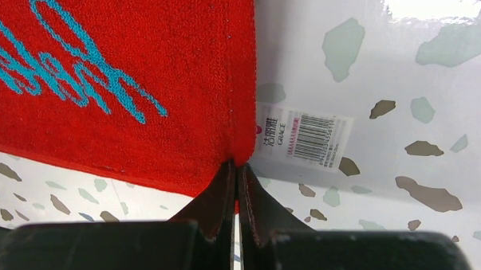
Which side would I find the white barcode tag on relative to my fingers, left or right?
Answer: right
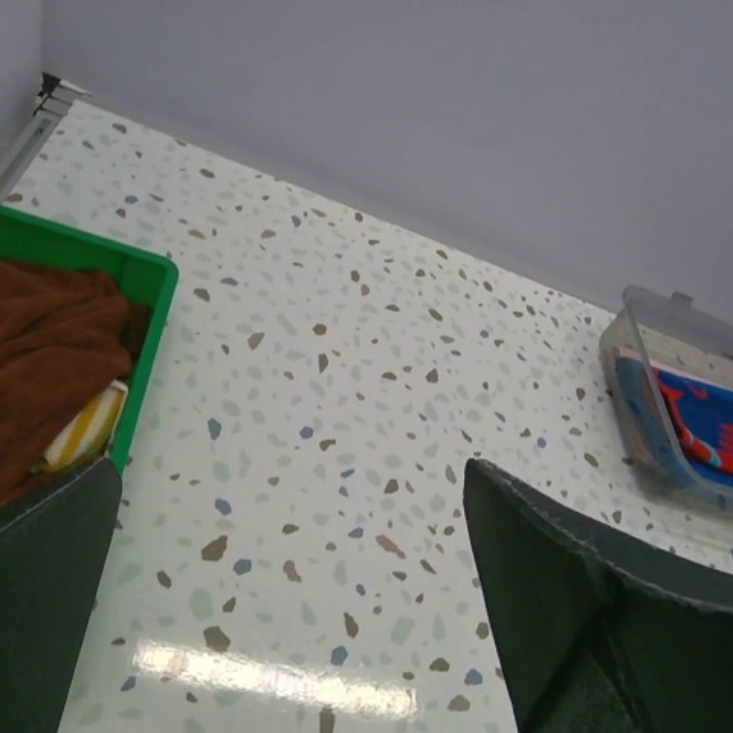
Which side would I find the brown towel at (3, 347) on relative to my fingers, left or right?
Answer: left
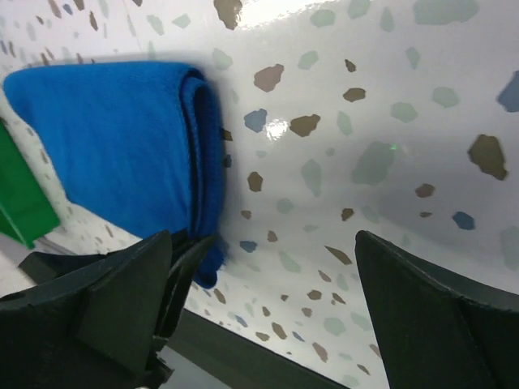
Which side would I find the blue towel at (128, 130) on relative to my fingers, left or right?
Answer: left
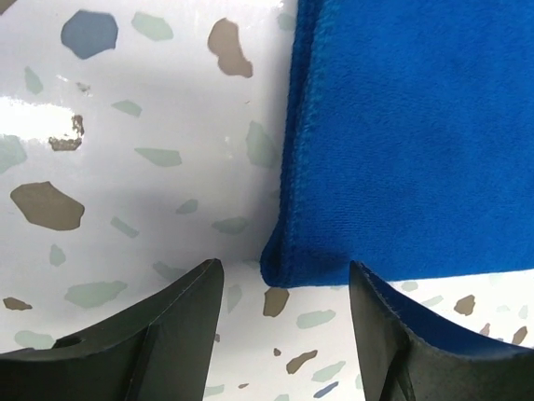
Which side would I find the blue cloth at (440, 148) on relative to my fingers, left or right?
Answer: right
